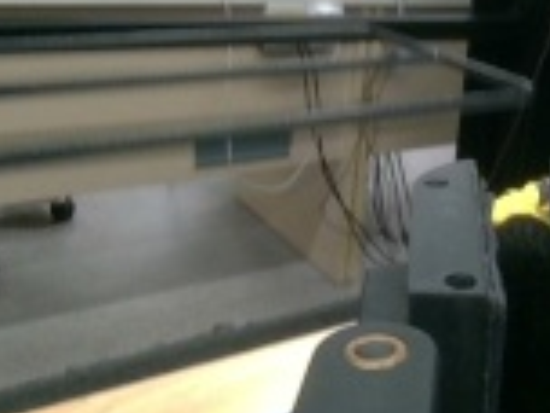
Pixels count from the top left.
**Question:** I want to know how far pixel (74, 186) is from the camera. Round it. Answer in a sentence.
**Answer:** Measured from the camera, pixel (74, 186) is 1.5 meters away.

**Question:** Depth to pixel (399, 19), please. Round it. Answer in a sentence.
**Answer:** The camera sees pixel (399, 19) at a depth of 1.3 meters.

**Question:** How far from the camera would you say pixel (211, 99) is? Round it. Answer in a sentence.
**Answer:** The camera's distance to pixel (211, 99) comes out to 1.6 meters.

**Question:** Pixel (132, 201) and pixel (215, 172): which of them is farther from the lens? Answer in a sentence.
**Answer:** Comparing how far pixel (132, 201) and pixel (215, 172) are from the camera, the farther is pixel (132, 201).

**Question:** Find the distance between pixel (19, 226) and pixel (312, 302). Round it. Answer in a sentence.
**Answer:** Going straight from pixel (19, 226) to pixel (312, 302) covers 0.8 meters.

**Question:** Tell me how far into the scene pixel (19, 226) sits, measured from the camera. Round it. Answer in a sentence.
**Answer:** The range from the camera to pixel (19, 226) is 2.1 meters.

**Question:** Pixel (312, 302) is how far from the camera? Round it. Answer in a sentence.
**Answer:** From the viewpoint of this photo, pixel (312, 302) is 1.8 meters away.

